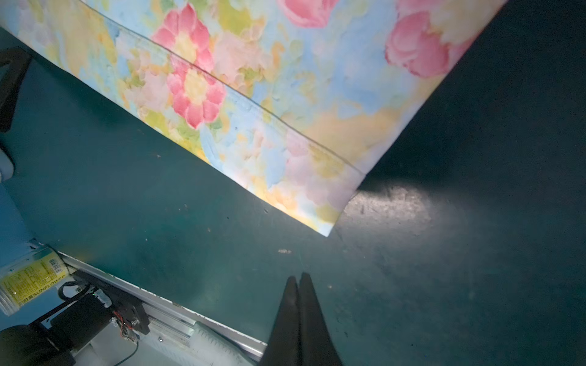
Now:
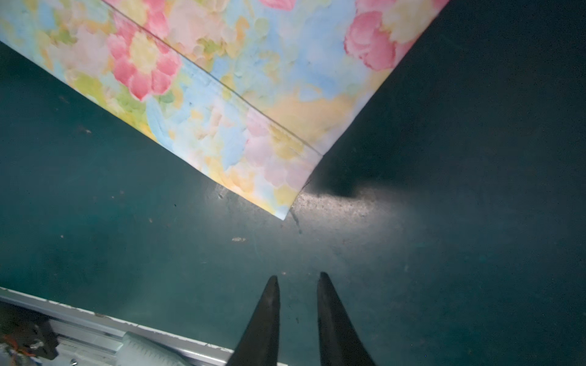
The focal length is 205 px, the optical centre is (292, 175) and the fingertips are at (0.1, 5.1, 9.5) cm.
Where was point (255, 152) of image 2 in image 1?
[295, 171]
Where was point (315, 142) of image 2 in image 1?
[357, 161]
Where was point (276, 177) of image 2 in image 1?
[317, 195]
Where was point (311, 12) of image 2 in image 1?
[346, 26]
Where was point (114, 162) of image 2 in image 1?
[179, 180]
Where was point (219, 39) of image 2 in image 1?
[257, 65]
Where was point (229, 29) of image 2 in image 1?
[266, 55]
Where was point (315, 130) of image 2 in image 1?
[356, 147]
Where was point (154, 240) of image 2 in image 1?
[213, 247]
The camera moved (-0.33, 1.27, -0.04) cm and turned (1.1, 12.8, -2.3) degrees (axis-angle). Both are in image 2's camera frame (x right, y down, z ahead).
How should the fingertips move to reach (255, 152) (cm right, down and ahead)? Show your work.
In image 1: (295, 171)
Lens distortion: small
Corrected for the turn = (295, 171) rotated by (-1.1, -12.8, 2.3) degrees = (249, 174)
Parallax in y = 174 - 152 = 22 px
Pixels from centre = 174 - 175 = -1 px
Depth = (focal length * move down - pixels from centre * move ahead) / parallax = (205 * 1.27 - (-1) * (-0.04)) / 22 = (260.35 - 0.04) / 22 = 260.31 / 22 = 11.8 cm
Right of the camera = (x - centre x) * depth / focal length = (255 - 292) * 11.8 / 205 = -2.1 cm
Down from the camera = (y - centre y) * depth / focal length = (152 - 175) * 11.8 / 205 = -1.3 cm
From the fingertips = (right, down, depth) - fingertips = (-2.1, -1.3, 11.8) - (0.1, 5.1, 9.5) = (-2.2, -6.4, 2.3) cm
Would closing now pinch that exact spot? no
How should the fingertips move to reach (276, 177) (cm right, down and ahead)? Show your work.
In image 1: (317, 195)
Lens distortion: small
Corrected for the turn = (317, 195) rotated by (-1.1, -12.8, 2.3) degrees = (270, 199)
Parallax in y = 199 - 177 = 22 px
Pixels from centre = 199 - 175 = 24 px
Depth = (focal length * move down - pixels from centre * move ahead) / parallax = (205 * 1.27 - 24 * (-0.04)) / 22 = (260.35 - (-0.96)) / 22 = 261.31 / 22 = 11.9 cm
Right of the camera = (x - centre x) * depth / focal length = (276 - 292) * 11.9 / 205 = -0.9 cm
Down from the camera = (y - centre y) * depth / focal length = (177 - 175) * 11.9 / 205 = 0.1 cm
From the fingertips = (right, down, depth) - fingertips = (-0.9, 0.1, 11.9) - (0.1, 5.1, 9.5) = (-1.0, -5.0, 2.4) cm
Would closing now pinch that exact spot? no
